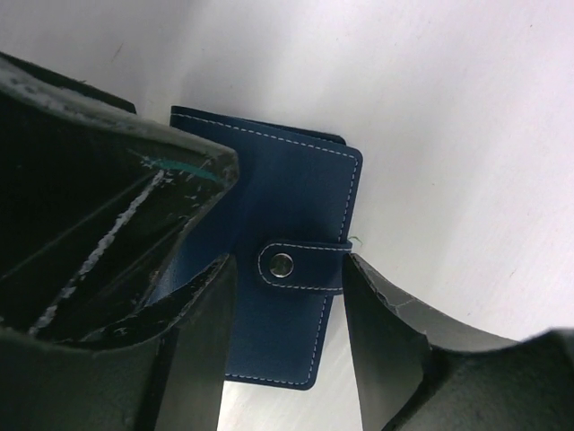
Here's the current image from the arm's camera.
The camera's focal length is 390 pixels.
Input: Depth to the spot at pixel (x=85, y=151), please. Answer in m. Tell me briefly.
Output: It's 0.078 meters away.
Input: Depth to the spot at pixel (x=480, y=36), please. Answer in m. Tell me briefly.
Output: It's 0.170 meters away.
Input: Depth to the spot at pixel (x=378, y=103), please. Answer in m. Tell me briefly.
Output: It's 0.167 meters away.
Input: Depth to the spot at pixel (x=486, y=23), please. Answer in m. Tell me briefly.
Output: It's 0.169 meters away.
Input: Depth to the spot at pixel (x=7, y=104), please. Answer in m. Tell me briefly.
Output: It's 0.064 meters away.
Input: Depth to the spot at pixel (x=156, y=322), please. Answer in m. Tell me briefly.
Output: It's 0.082 meters away.
